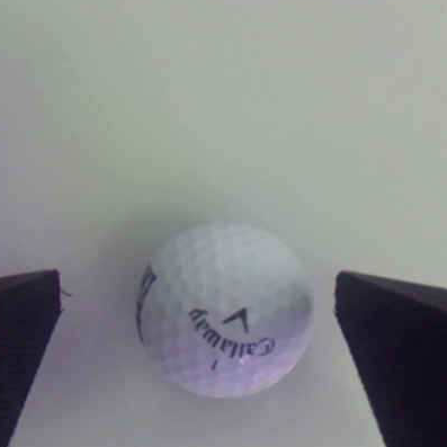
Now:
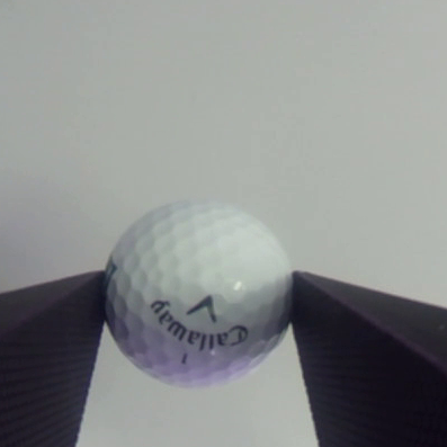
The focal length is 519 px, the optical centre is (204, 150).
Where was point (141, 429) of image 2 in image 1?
out of view
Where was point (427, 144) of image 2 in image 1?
out of view
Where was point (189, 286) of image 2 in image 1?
moved
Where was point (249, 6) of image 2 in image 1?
out of view
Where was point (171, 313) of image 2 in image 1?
moved
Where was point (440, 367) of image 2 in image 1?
on the gripper
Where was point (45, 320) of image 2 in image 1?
on the gripper
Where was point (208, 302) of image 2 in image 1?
moved
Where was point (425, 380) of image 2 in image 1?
on the gripper
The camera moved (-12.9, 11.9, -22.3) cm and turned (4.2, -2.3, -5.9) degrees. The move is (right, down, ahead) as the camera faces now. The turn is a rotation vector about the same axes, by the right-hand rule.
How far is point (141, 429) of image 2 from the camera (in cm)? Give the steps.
Match in image 1: out of view, so can't triangulate
Estimated depth ≈ 23.8 cm
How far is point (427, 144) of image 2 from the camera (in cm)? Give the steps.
Match in image 1: out of view, so can't triangulate
Estimated depth ≈ 32.6 cm
